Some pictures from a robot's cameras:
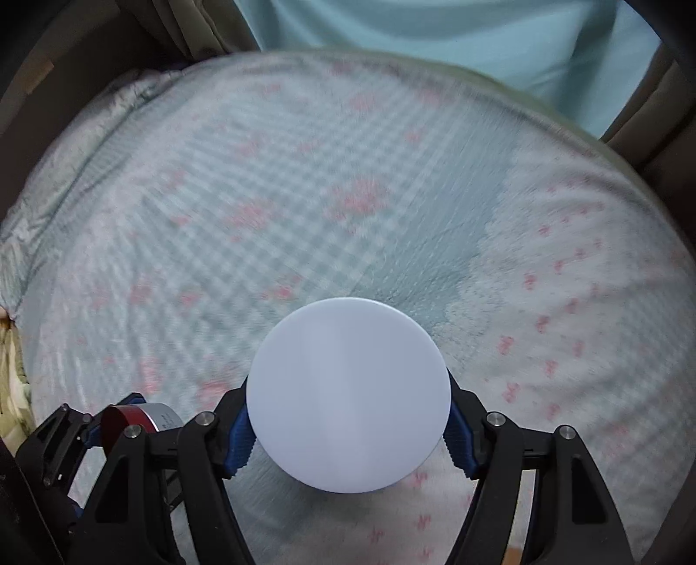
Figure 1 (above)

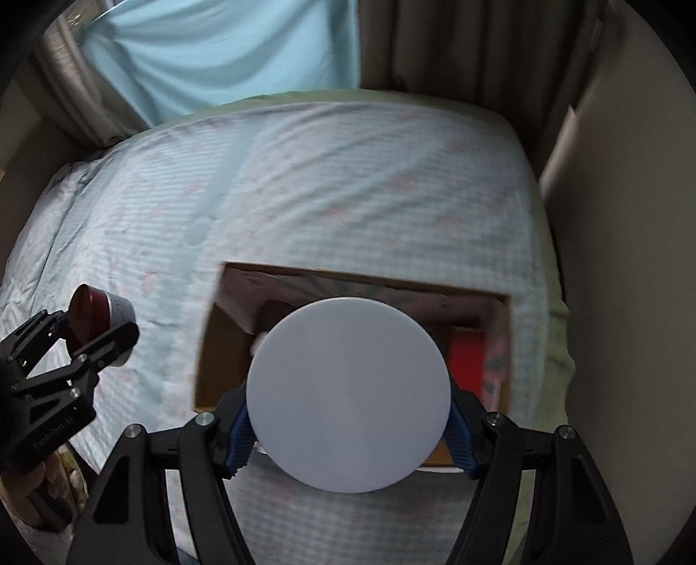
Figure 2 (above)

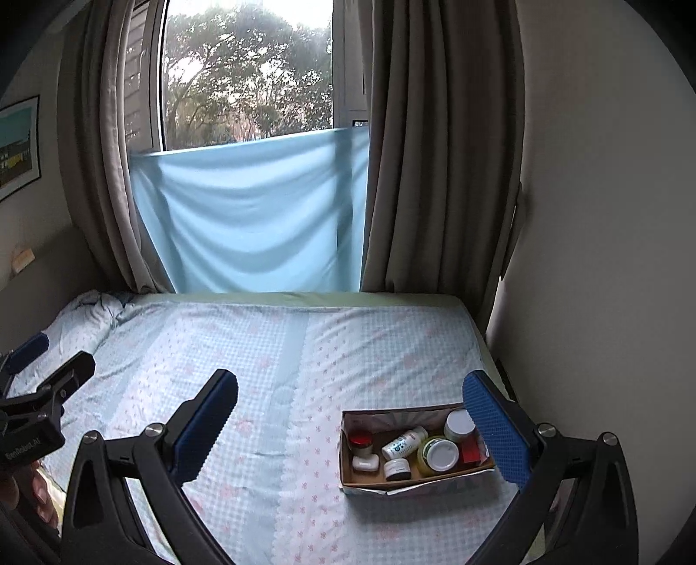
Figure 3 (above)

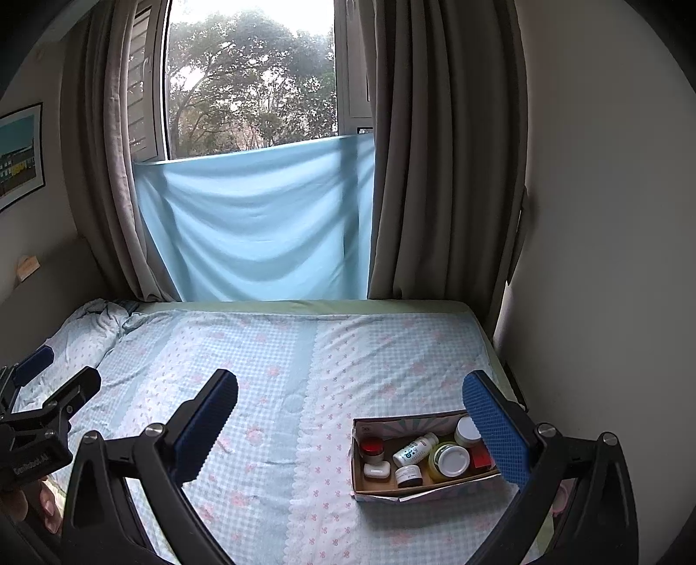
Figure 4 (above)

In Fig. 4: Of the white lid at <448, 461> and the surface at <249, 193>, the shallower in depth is the white lid at <448, 461>.
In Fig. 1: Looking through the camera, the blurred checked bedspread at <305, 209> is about 23 cm away.
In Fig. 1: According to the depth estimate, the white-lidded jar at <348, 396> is 8 cm from the camera.
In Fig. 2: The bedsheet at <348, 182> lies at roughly 42 cm from the camera.
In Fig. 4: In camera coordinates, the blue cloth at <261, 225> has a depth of 112 cm.
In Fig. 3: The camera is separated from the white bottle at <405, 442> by 51 cm.
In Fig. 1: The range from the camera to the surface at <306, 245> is 22 cm.
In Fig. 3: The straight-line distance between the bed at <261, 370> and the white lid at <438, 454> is 54 cm.
